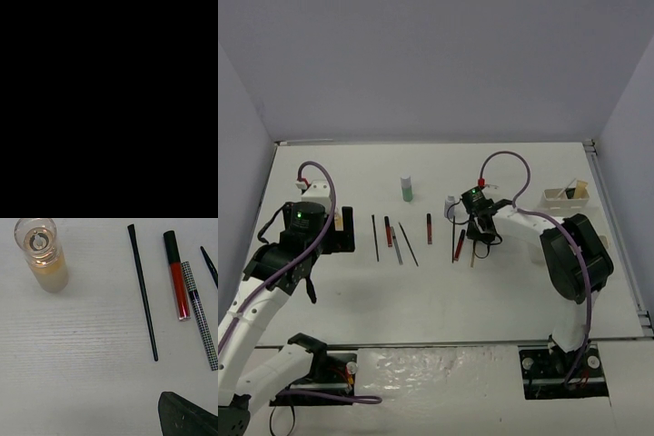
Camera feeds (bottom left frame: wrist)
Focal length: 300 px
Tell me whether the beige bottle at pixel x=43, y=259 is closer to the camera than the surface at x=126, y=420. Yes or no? Yes.
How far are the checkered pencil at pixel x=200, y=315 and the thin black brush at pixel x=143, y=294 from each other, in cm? 6.8
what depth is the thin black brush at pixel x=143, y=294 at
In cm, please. 36.1
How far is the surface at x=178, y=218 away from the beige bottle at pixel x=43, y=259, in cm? 19.3
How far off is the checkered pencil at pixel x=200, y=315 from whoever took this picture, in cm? 35.8
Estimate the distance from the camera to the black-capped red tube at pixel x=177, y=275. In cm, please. 35.8
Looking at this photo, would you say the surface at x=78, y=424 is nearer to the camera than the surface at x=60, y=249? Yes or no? No.
